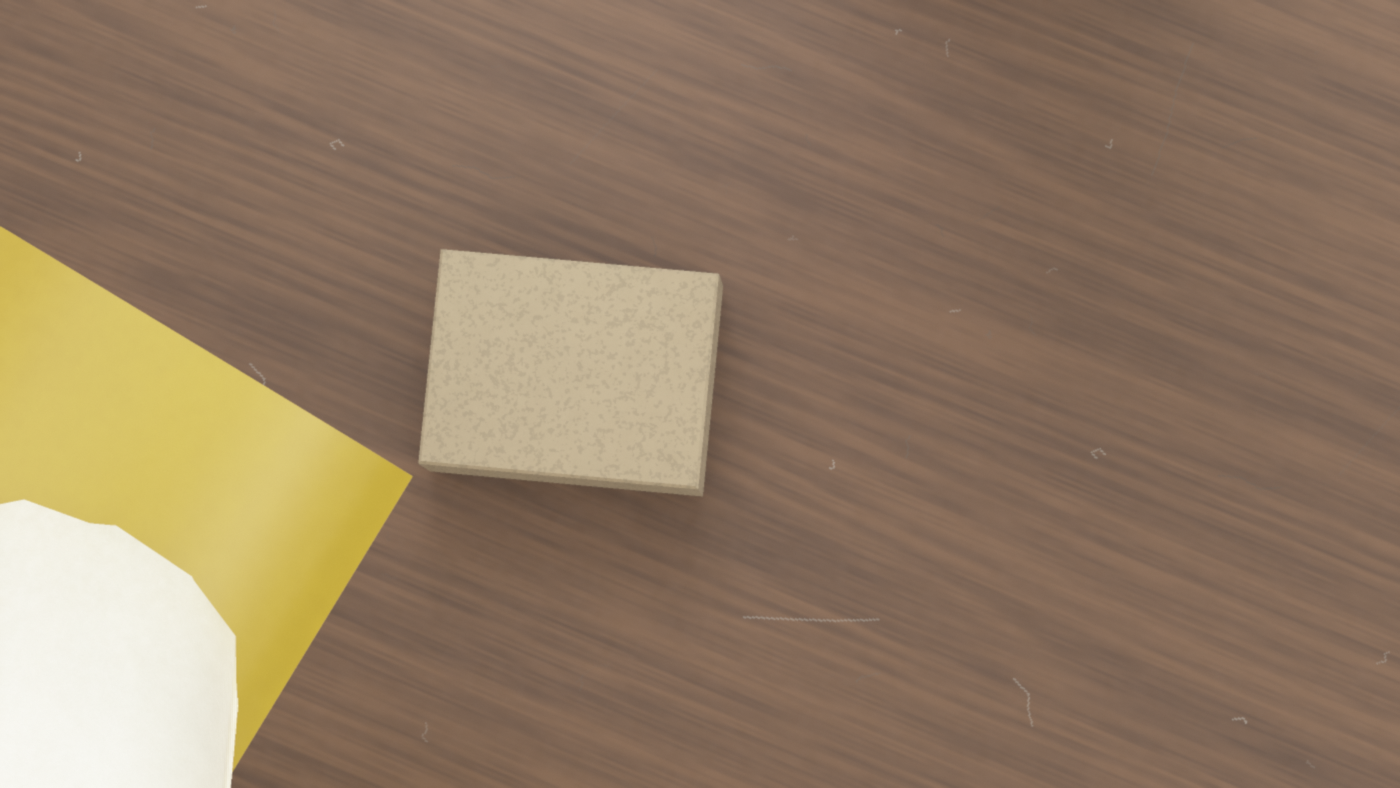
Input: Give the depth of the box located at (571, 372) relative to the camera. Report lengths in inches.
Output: 38.5 inches
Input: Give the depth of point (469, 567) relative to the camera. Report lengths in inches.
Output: 39.4 inches
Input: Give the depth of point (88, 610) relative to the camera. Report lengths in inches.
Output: 26.6 inches
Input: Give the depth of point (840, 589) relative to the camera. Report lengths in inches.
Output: 39.2 inches
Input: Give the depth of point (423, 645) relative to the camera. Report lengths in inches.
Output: 39.3 inches
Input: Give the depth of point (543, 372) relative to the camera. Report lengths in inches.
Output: 38.5 inches
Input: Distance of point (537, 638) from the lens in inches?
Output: 39.3 inches
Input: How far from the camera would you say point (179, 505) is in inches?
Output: 27.8 inches
